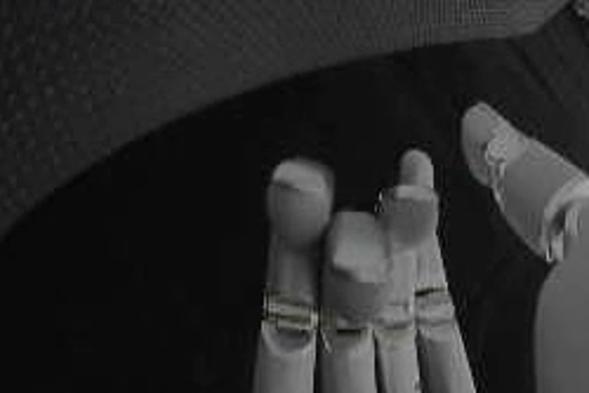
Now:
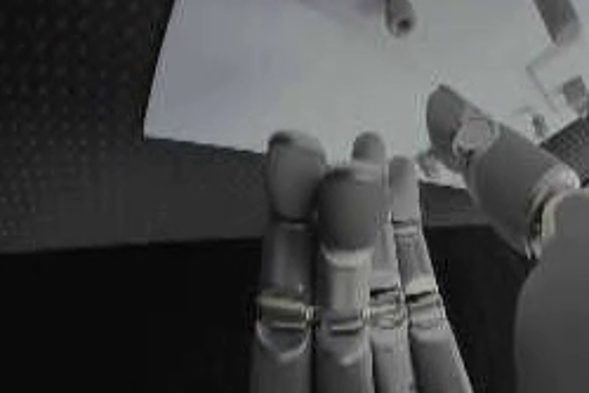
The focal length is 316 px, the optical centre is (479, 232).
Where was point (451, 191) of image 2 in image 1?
out of view
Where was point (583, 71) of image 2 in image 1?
out of view
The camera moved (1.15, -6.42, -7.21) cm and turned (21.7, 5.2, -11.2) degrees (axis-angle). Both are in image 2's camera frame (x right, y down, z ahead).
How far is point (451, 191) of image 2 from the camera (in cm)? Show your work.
Match in image 1: out of view, so can't triangulate
Estimated depth ≈ 44.1 cm
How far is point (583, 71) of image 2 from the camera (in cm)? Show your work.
Match in image 1: out of view, so can't triangulate
Estimated depth ≈ 27.7 cm
